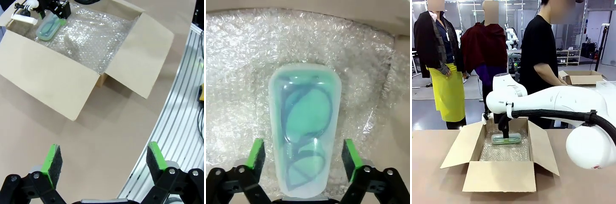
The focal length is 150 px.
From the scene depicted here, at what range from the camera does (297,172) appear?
0.510ft

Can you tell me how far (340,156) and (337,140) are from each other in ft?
0.081

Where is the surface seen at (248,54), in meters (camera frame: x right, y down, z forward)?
(-0.054, -0.044, 0.130)

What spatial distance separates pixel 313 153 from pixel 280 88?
73 millimetres

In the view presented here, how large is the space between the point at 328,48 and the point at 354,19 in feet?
0.117

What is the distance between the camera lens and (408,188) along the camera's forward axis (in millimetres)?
104

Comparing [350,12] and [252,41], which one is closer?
[350,12]

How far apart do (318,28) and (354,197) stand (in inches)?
5.12

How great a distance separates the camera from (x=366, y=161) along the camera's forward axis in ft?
0.338

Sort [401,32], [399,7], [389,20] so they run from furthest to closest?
1. [401,32]
2. [389,20]
3. [399,7]

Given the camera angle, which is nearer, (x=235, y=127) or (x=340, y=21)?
(x=340, y=21)

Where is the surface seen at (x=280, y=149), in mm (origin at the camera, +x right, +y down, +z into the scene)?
(-26, 47, 144)

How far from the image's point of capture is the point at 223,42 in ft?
0.400

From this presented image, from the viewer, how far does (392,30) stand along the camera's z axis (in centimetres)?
11.4

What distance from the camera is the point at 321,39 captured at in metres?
0.130

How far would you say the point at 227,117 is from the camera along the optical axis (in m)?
0.152

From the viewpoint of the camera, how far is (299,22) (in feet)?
0.400

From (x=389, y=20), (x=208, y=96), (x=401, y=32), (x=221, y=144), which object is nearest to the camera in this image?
(x=389, y=20)

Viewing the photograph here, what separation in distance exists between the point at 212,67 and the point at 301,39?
0.090 m

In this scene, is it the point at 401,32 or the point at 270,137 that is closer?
the point at 401,32

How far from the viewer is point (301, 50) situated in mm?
132

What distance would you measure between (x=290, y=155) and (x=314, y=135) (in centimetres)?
3.3

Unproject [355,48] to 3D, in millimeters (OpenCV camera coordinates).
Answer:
(44, -50, 134)
